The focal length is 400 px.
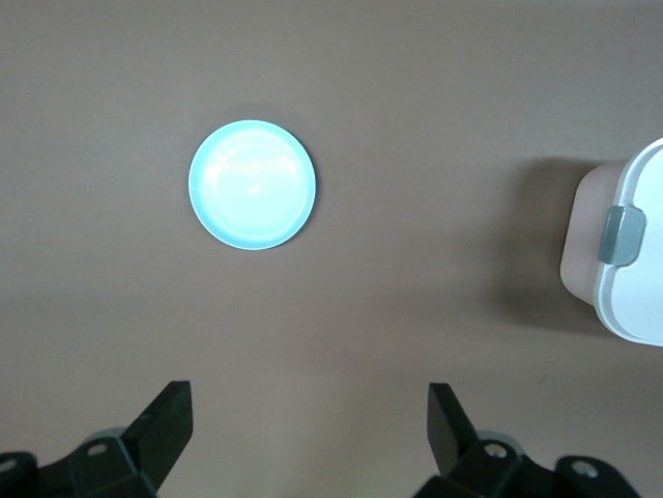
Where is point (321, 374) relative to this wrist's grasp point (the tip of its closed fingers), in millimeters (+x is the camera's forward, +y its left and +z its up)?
(472, 10, -129)

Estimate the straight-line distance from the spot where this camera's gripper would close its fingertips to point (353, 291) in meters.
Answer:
0.453

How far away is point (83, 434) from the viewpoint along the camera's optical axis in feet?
2.183

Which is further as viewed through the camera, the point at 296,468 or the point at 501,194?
the point at 296,468

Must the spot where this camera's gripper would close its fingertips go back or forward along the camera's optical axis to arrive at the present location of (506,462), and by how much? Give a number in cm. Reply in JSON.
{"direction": "back", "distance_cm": 6.5}

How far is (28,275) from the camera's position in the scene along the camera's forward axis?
0.627 m

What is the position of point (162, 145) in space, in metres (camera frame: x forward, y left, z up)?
(0.591, 0.256, 0.159)

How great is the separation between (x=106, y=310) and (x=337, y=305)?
1.201 feet

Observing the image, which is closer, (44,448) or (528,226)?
(528,226)

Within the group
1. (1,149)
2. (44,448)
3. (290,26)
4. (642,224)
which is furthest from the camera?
(44,448)

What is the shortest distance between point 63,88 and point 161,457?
0.648 metres

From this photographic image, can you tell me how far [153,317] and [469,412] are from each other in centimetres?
52.4

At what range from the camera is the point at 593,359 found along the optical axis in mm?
620

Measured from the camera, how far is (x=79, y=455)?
103 mm

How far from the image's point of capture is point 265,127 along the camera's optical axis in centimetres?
57.0

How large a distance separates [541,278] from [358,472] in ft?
1.402

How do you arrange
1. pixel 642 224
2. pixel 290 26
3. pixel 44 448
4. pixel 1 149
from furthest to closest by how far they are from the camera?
pixel 44 448 → pixel 1 149 → pixel 290 26 → pixel 642 224

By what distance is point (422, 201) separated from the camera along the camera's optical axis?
592 millimetres

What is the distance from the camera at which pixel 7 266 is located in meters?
0.625

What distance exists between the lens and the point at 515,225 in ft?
1.946

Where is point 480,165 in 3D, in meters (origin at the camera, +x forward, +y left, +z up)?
(0.582, -0.211, 0.128)

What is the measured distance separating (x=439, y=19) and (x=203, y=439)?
2.419 ft

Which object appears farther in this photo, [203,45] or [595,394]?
[595,394]

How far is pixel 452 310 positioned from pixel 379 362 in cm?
13.9

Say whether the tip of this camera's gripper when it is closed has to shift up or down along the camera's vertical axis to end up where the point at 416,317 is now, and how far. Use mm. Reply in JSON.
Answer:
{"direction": "down", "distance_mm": 37}

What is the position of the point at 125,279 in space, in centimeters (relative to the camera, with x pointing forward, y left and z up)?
(62.3, 32.6, -4.1)

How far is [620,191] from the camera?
1.451ft
